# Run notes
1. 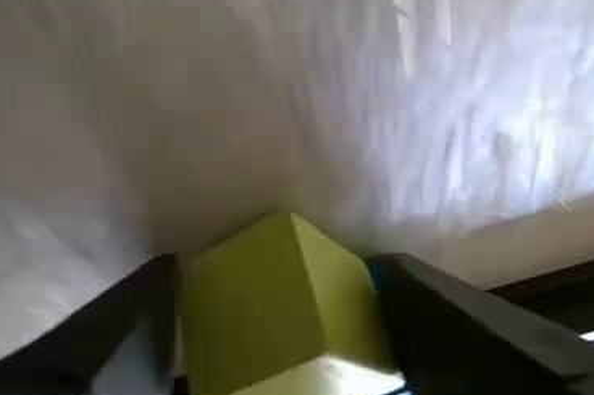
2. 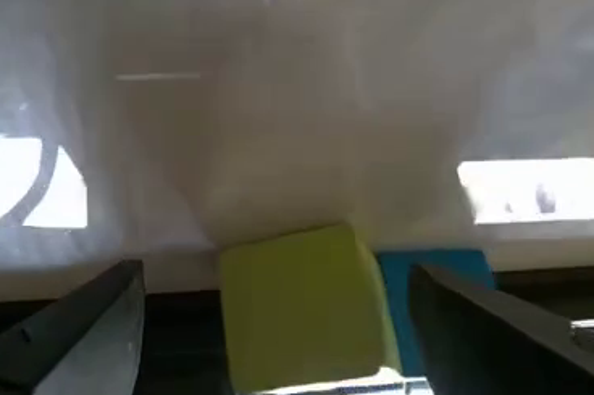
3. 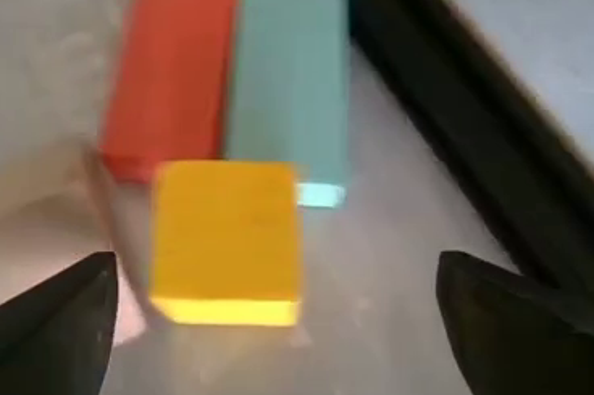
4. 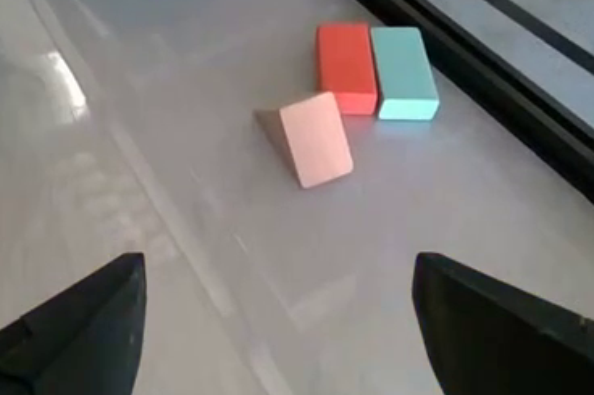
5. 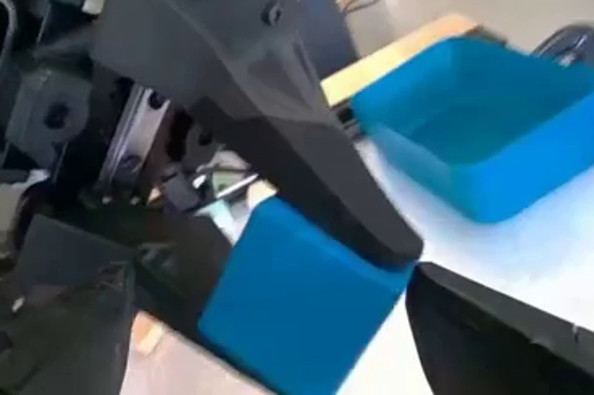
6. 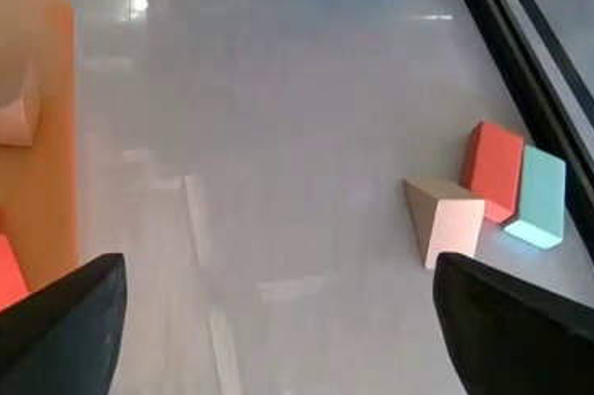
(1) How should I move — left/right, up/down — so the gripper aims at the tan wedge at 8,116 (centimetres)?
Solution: 11.7 centimeters to the left; 0.2 centimeters up
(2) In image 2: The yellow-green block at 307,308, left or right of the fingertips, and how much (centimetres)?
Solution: 0.7 centimeters to the right
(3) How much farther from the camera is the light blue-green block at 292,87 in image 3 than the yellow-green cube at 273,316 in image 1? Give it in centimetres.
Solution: 4.2 centimeters
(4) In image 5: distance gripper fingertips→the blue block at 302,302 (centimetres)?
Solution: 0.9 centimeters
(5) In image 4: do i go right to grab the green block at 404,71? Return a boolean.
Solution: true
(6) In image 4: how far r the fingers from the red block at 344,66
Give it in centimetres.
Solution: 20.6 centimeters
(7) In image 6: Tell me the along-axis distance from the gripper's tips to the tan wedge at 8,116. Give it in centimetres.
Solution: 15.7 centimeters
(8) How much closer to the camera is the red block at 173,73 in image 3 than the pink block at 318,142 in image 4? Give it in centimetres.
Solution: 11.9 centimeters
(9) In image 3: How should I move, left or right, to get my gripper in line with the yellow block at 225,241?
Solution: left
